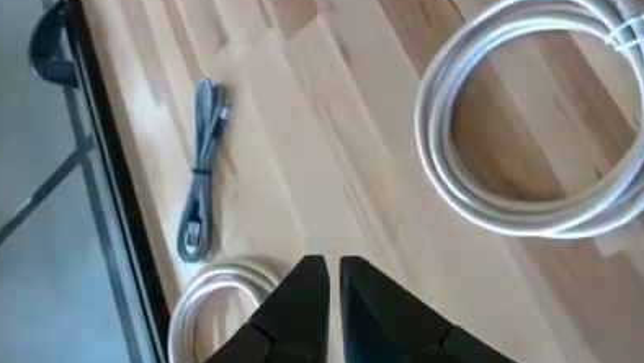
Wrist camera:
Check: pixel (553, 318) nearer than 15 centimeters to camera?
Nope
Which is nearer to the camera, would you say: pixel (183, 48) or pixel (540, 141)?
Should be pixel (540, 141).
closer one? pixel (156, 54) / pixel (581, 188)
Pixel (581, 188) is nearer.
